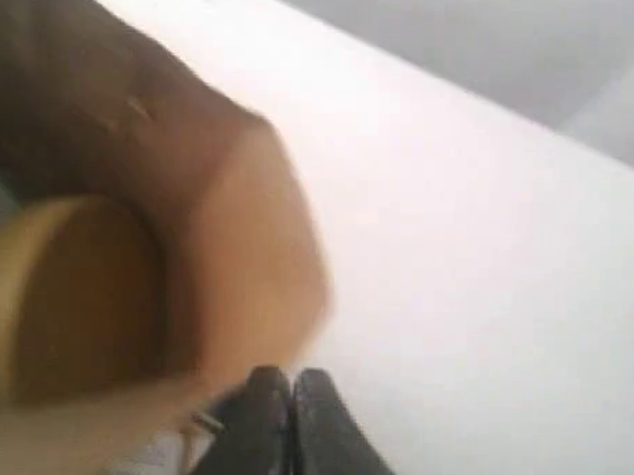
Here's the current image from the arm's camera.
> How far are the surface at x=539, y=221 and the surface at x=406, y=381 from each other, in centimetres?
19.2 cm
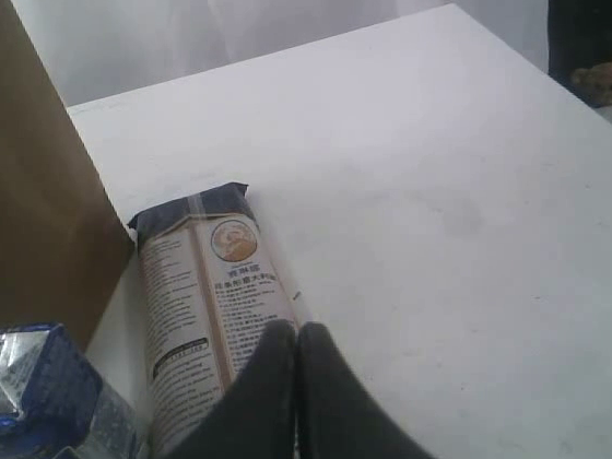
> How far are the long packet at x=190, y=336 and the surface at x=269, y=248 from each other, in centimetres?
10.7 cm
